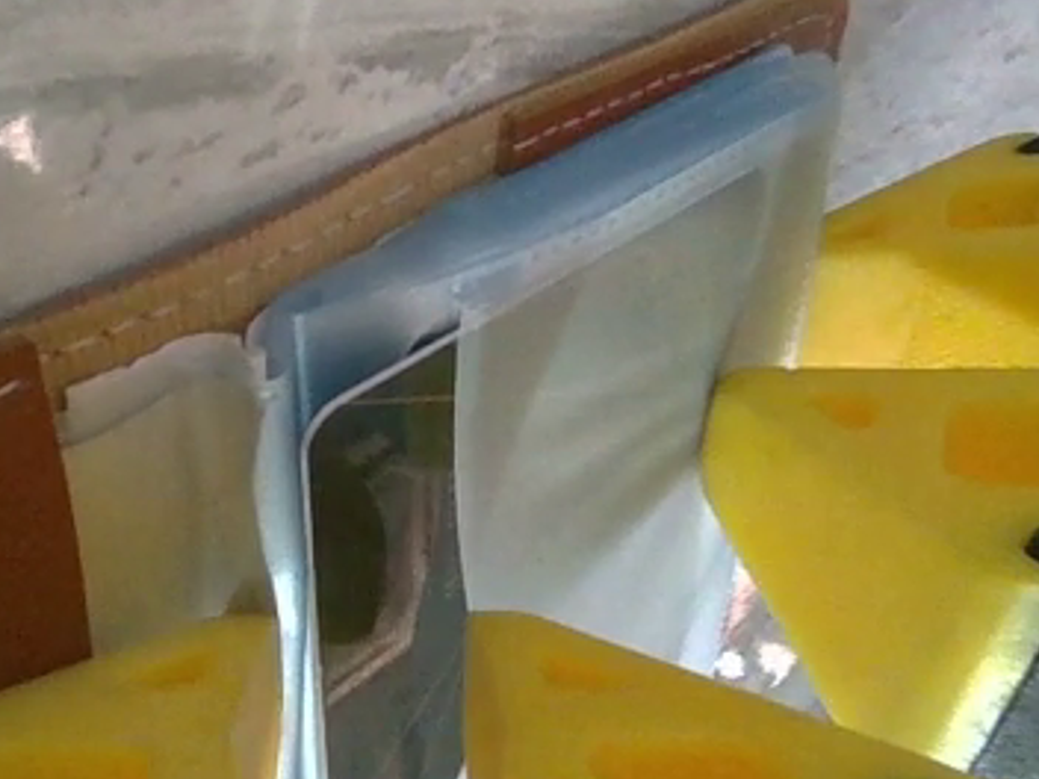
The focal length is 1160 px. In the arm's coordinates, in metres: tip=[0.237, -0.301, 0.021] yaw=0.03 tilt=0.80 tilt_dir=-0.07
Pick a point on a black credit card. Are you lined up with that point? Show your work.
Black credit card: at (382, 506)
Going straight down, the gripper lands at: (355, 667)
Error right in the image ≈ 0.003 m
Error up in the image ≈ 0.015 m
Image right, in the arm's axes = (cos(yaw), sin(yaw)) = (cos(0.03), sin(0.03)) = (1.000, 0.030)
Image up, in the arm's axes = (-sin(yaw), cos(yaw)) = (-0.030, 1.000)
Move = error right × image right + error up × image up = 0.003 × (1.000, 0.030) + 0.015 × (-0.030, 1.000) = (0.003, 0.015) m
Goal = tip + move = (0.237, -0.301) + (0.003, 0.015) = (0.240, -0.286) m
Distance to move = √(0.003² + 0.015²) = 0.015 m
Lined up (within 0.02 m)? 0.015 < 0.02, so yes
